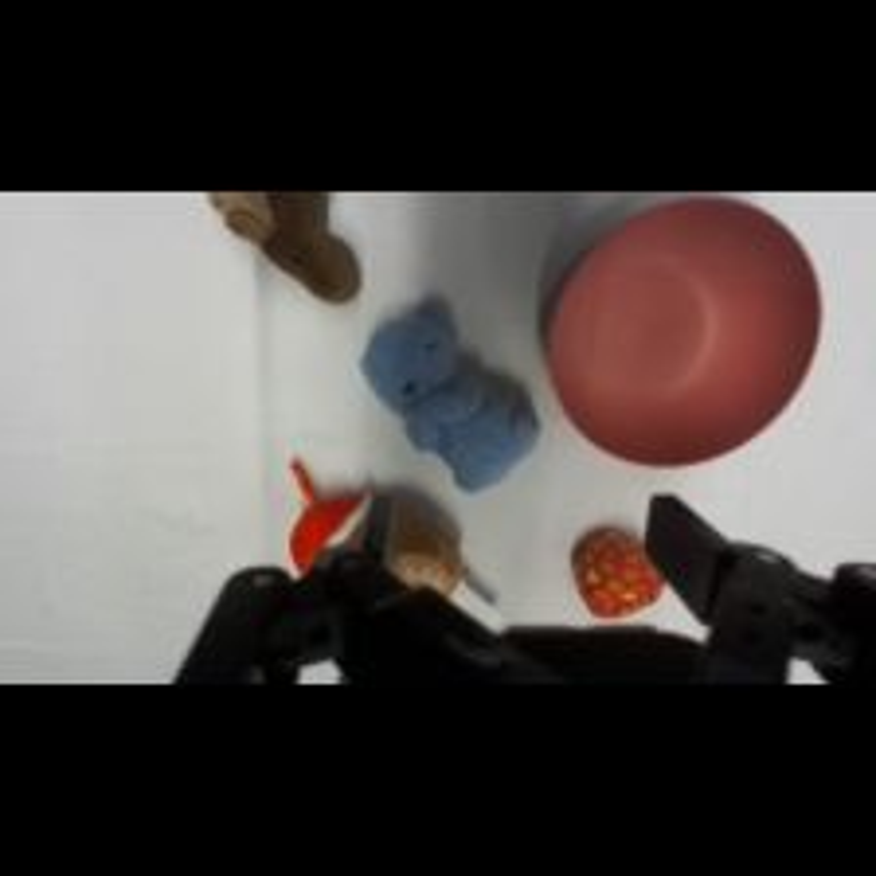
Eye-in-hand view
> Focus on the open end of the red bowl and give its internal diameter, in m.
0.163
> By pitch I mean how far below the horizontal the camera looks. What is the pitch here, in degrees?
74
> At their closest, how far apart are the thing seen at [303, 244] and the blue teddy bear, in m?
0.029
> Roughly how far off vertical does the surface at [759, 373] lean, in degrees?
26
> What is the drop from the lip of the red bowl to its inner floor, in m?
0.058
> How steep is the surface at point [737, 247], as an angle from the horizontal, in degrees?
67
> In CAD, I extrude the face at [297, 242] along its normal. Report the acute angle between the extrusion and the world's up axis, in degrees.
2
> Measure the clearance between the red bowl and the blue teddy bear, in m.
0.023
